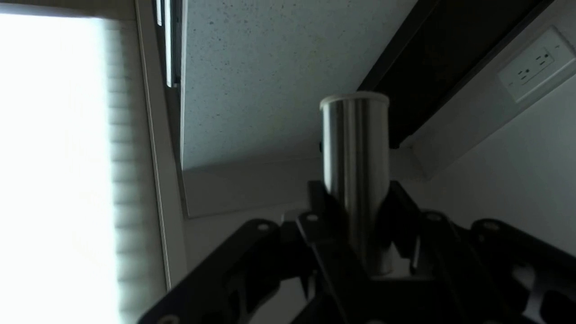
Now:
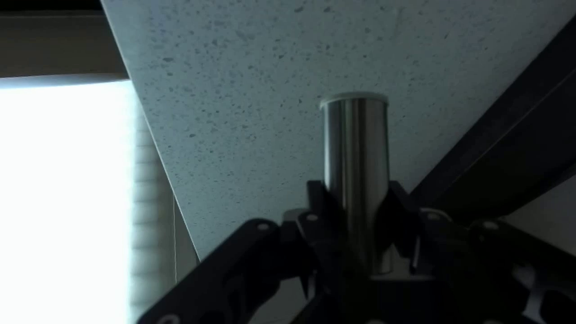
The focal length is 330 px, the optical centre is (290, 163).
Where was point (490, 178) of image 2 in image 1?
[397, 91]
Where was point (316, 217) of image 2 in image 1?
on the gripper
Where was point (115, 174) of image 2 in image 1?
[91, 99]
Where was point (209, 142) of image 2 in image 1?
[221, 30]
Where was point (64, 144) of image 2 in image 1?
[37, 69]
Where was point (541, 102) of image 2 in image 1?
[422, 26]
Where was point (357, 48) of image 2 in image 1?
out of view
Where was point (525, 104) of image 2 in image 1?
[414, 28]
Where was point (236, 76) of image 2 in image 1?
out of view
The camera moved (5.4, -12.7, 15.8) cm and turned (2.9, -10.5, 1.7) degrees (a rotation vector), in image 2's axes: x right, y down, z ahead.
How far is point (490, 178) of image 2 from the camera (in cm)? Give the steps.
Same point in image 1: (397, 91)
Lens distortion: small
With the camera's turn undone = (397, 91) rotated by (-2.9, 10.5, -1.7) degrees = (465, 99)
Parallax in y = 99 - 178 = -79 px
Pixels from centre = 99 - 163 = -64 px
Depth = (focal length · move down - pixels from centre · move ahead) / parallax = (330 · (-12.7) - (-64) · 15.8) / (-79) = (-4191 - (-1011.2)) / (-79) = -3179.8 / (-79) = 40.3 cm
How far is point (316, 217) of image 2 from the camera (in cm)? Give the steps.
Same point in image 1: it moves with the camera, so can't triangulate
Depth ≈ 12.6 cm
